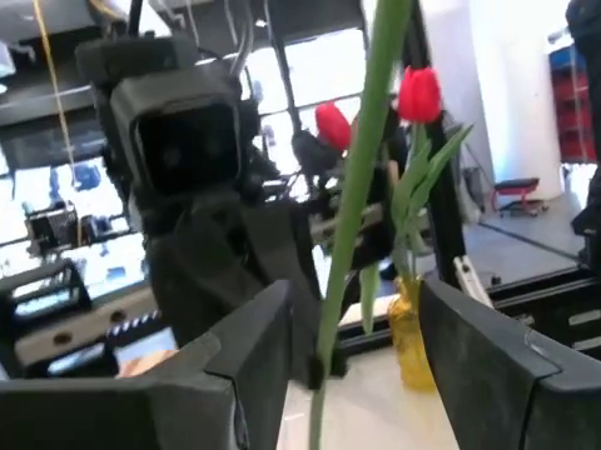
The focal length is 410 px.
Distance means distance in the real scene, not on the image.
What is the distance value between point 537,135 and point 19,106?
15.875ft

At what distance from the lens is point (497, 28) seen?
343.0 centimetres

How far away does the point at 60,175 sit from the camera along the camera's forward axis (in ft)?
12.94

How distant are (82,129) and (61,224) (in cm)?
96.7

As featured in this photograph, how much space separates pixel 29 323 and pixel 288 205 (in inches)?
5.01

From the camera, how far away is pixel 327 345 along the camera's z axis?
154 mm

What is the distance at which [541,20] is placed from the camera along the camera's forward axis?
3420 millimetres

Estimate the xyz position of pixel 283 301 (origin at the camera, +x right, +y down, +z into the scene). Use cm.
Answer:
(-0.4, 1.7, 9.2)

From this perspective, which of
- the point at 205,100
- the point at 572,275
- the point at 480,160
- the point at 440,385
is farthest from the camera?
the point at 480,160

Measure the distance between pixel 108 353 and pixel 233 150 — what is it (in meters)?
0.11

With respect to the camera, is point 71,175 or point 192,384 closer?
point 192,384

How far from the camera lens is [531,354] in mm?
63

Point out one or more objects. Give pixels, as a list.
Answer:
- thin green stem (354,214)

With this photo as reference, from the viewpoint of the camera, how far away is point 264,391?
78 millimetres

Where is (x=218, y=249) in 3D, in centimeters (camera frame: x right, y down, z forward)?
(-3.8, 1.2, 19.3)

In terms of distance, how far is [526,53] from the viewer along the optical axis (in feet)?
11.28

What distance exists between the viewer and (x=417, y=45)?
483 mm
